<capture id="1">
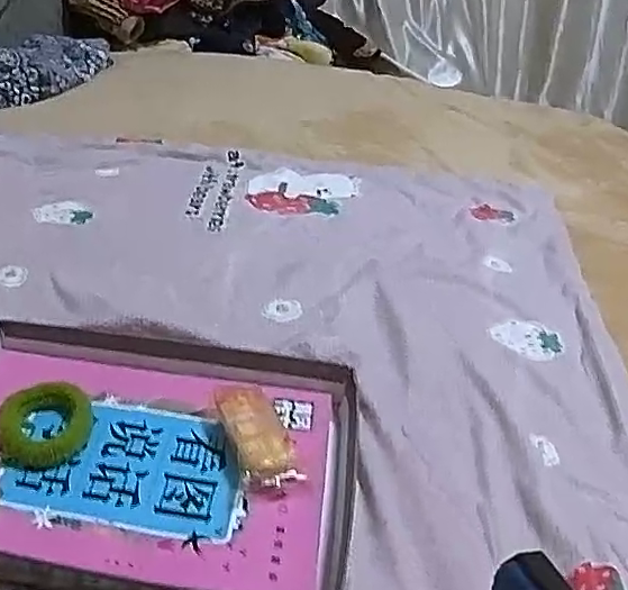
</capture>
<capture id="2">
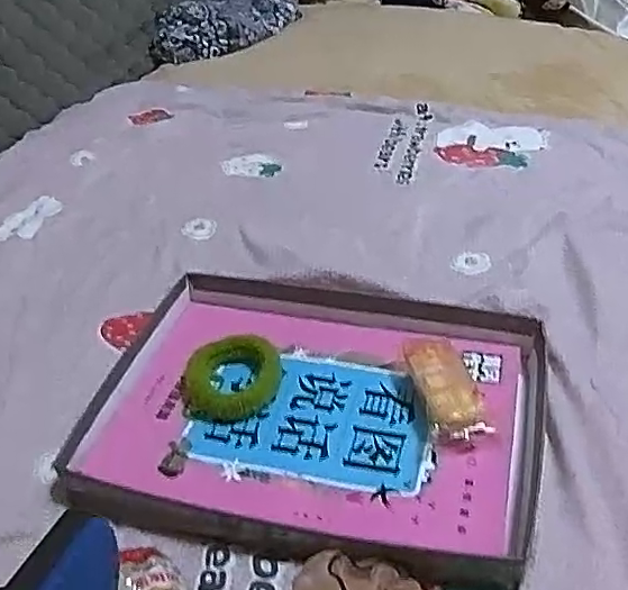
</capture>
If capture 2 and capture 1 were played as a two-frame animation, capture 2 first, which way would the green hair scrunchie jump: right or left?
left
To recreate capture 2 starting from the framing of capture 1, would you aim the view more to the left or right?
left
